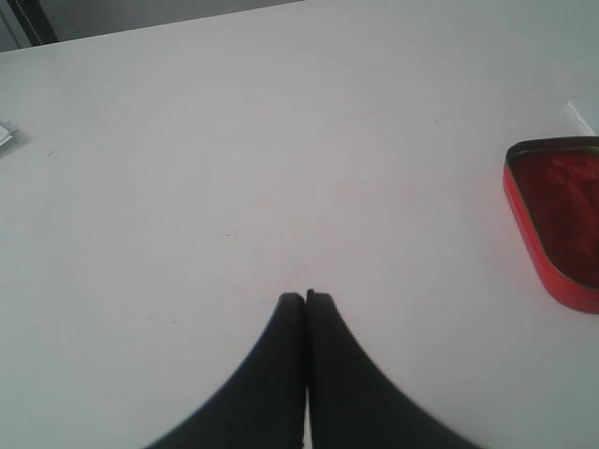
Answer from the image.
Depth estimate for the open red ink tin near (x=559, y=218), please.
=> 31.7 centimeters
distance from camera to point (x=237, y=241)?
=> 35.4 centimeters
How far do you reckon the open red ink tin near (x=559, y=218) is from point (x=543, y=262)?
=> 4.3 centimeters
